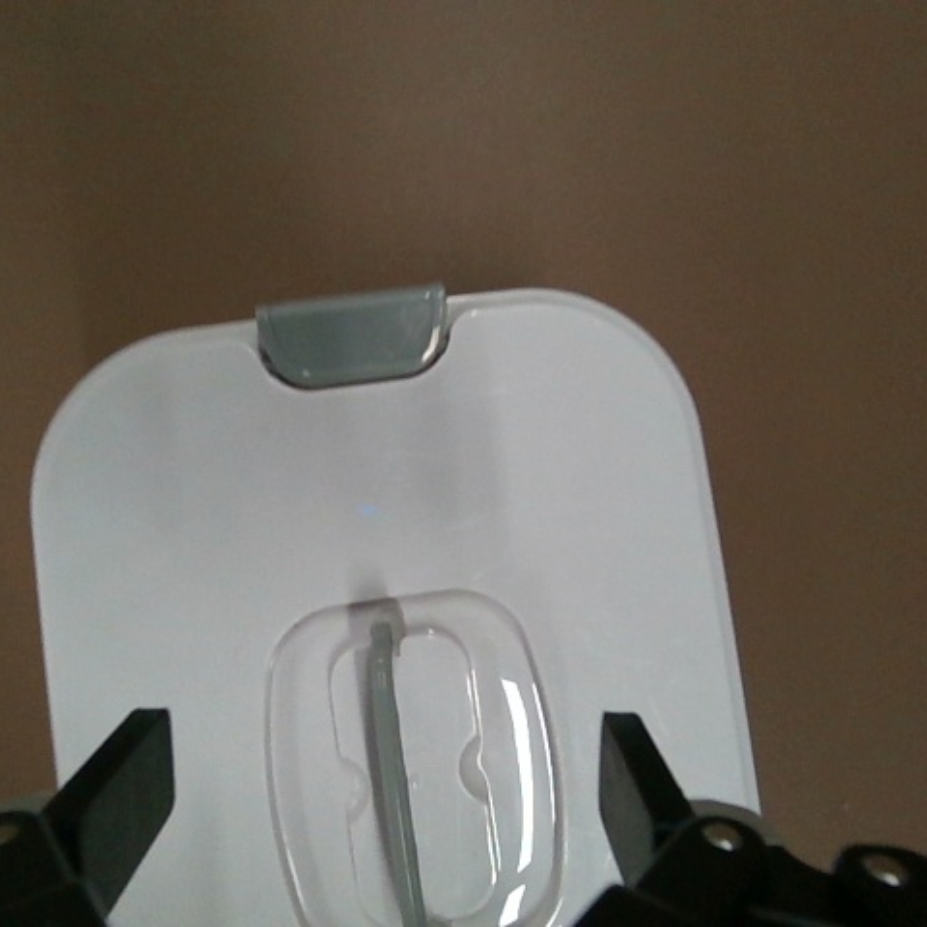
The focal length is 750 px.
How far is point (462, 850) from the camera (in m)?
0.26
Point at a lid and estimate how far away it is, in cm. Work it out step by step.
Location: (385, 589)
Edge pixels: (48, 665), (722, 575)
Size in pixels = √((722 − 48)² + (665 − 575)²) = 680 px
True size ≈ 23.4 cm
Distance from the camera = focal length × true size / size in pixels = 750 × 23.4 / 680 = 25.8 cm
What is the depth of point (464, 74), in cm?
42.5
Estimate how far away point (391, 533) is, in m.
0.26
